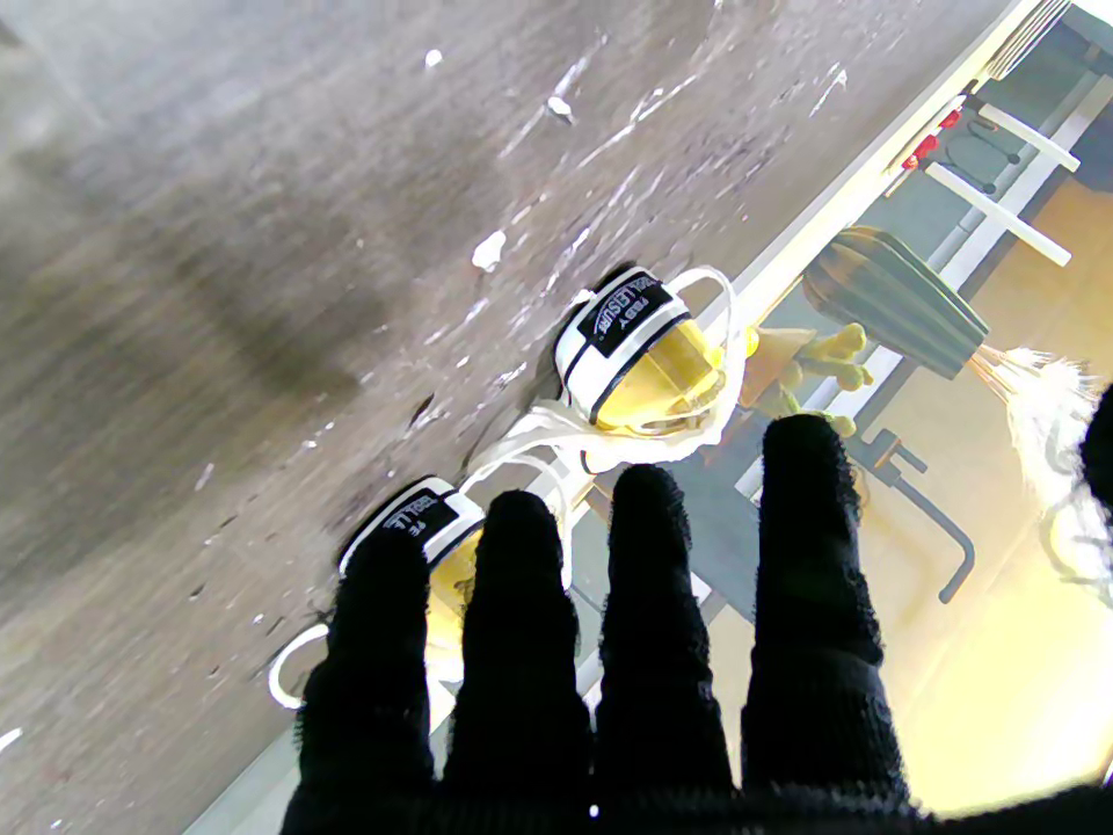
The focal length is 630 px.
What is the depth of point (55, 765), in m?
0.191
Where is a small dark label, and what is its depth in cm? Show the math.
Pixel: (637, 297)
Edge pixels: (591, 342), (656, 280)
Span in the image = √((656 - 591)² + (342 - 280)²) = 90 px
True span ≈ 4.0 cm
Depth = focal length × true span / span in the image = 630 × 4.0 / 90 = 28.0 cm
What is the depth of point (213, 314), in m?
0.105
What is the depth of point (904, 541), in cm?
62.3
